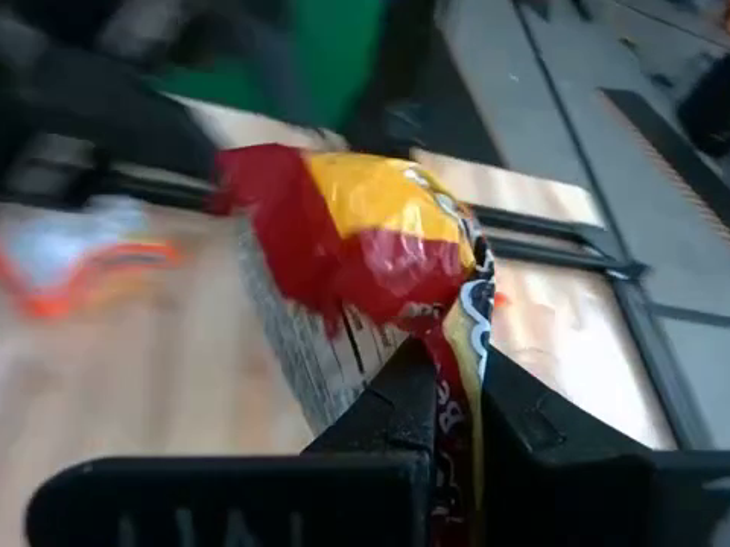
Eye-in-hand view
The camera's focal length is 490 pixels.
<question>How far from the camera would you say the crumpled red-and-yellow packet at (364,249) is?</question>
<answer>Roughly 0.101 meters from the viewpoint.</answer>
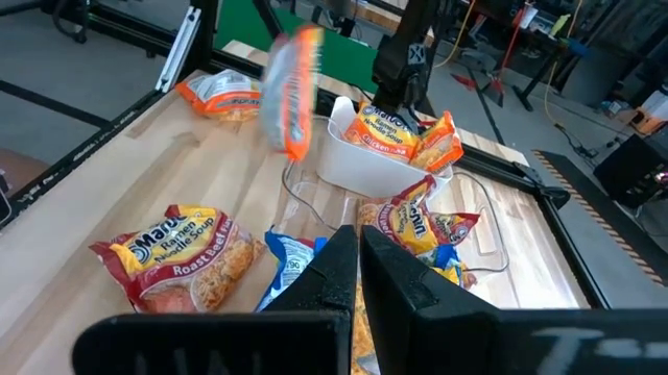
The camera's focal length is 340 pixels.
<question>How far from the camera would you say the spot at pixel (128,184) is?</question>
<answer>Roughly 0.394 meters from the viewpoint.</answer>
